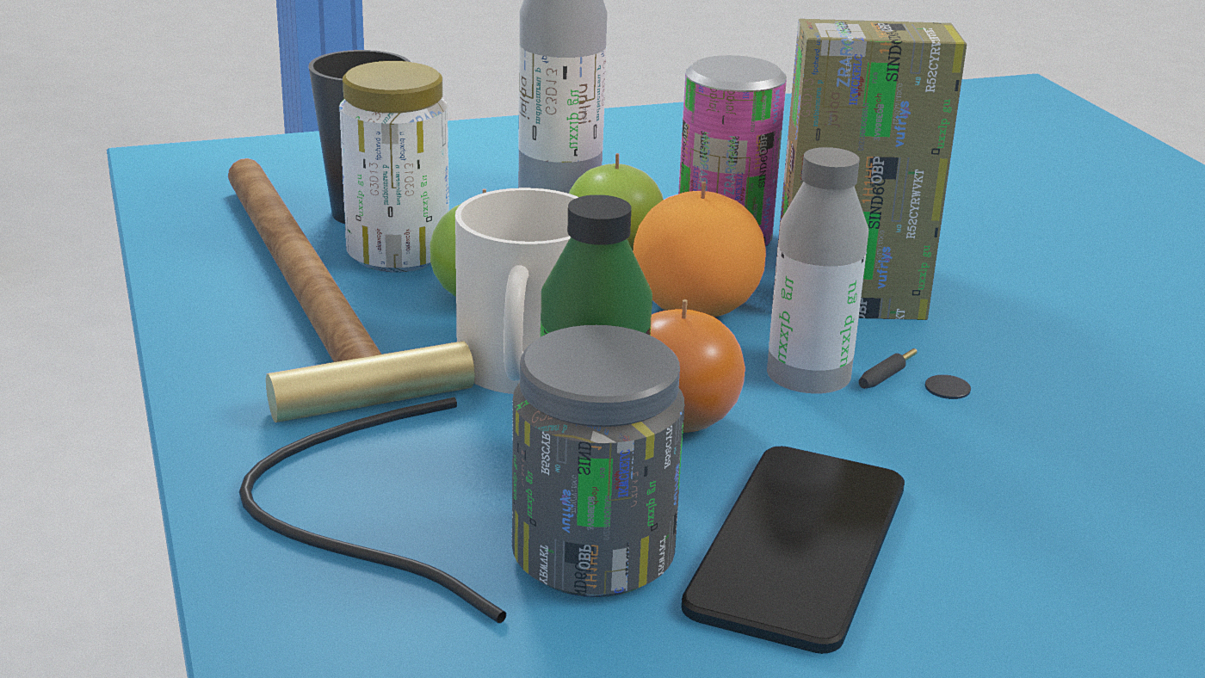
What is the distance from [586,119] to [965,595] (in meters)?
0.482

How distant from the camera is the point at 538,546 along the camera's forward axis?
70.2 centimetres

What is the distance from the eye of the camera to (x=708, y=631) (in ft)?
2.266

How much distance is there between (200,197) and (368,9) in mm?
3613

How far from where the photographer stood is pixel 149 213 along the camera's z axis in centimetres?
108.4

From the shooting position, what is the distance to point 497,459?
0.813 m

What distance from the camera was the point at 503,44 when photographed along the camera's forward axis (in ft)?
14.189

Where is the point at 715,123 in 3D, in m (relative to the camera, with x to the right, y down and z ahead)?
(0.073, -0.139, 1.004)

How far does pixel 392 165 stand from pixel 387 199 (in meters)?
0.023

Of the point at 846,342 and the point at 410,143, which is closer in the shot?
the point at 846,342

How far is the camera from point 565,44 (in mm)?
1047

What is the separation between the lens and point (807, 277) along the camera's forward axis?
33.64 inches

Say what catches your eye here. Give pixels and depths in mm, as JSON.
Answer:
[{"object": "hammer", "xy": [336, 326], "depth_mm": 888}]

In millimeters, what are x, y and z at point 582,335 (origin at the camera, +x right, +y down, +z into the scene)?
(-9, -2, 711)

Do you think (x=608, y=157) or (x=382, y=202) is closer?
(x=382, y=202)

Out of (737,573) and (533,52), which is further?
(533,52)

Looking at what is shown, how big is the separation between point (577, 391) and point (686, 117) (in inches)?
15.85

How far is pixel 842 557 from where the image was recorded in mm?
730
